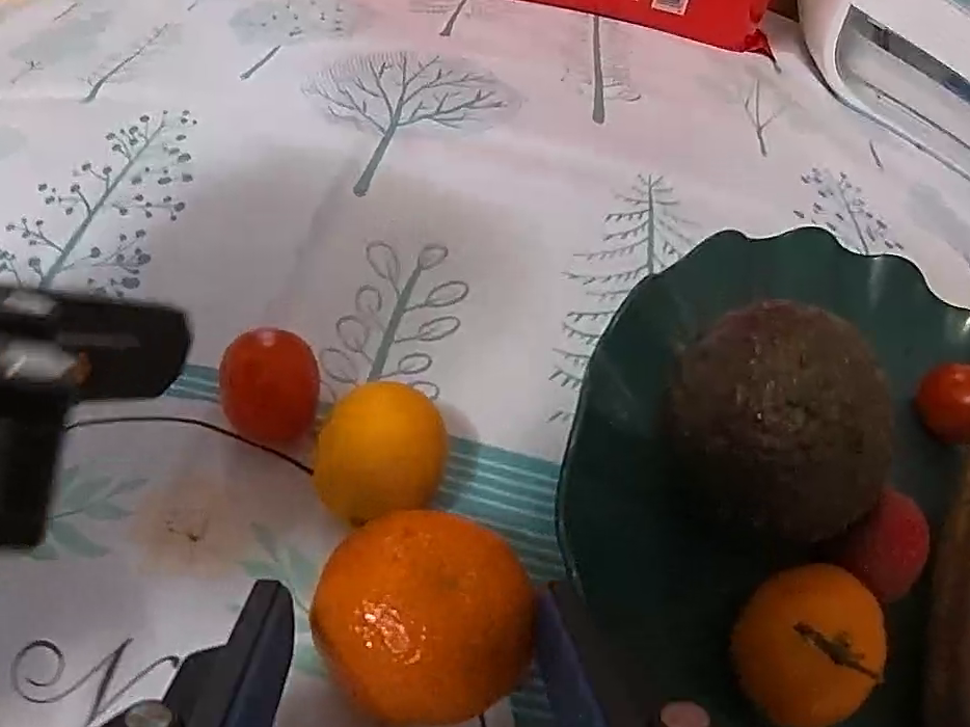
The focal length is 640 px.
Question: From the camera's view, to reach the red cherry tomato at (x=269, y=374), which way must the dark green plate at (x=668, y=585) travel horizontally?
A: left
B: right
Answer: A

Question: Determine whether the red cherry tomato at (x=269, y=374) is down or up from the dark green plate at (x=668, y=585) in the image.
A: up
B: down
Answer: A

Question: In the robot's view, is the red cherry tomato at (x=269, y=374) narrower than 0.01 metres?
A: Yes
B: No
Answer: B

